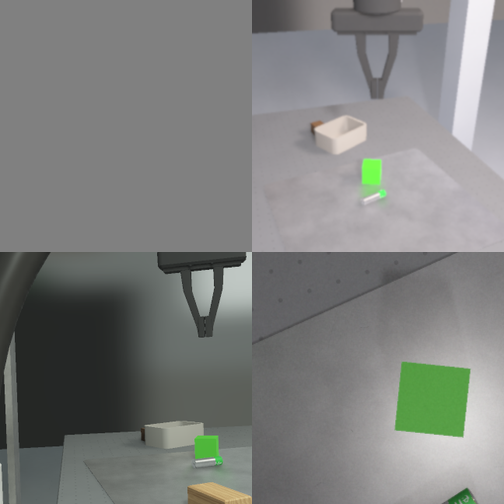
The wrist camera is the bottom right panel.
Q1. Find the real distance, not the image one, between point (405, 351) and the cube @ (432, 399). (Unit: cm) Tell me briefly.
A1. I'd say 4.9 cm.

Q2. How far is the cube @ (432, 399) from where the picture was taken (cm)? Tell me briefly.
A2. Depth: 31.5 cm.

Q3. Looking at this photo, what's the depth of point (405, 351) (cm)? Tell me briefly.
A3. Around 35.4 cm.

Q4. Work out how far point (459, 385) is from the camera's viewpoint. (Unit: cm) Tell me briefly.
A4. Estimated at 31.3 cm.

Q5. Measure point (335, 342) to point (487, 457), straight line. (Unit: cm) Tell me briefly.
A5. My estimate is 11.2 cm.

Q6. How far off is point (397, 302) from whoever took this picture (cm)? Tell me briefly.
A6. Point (397, 302) sits about 35.5 cm away.

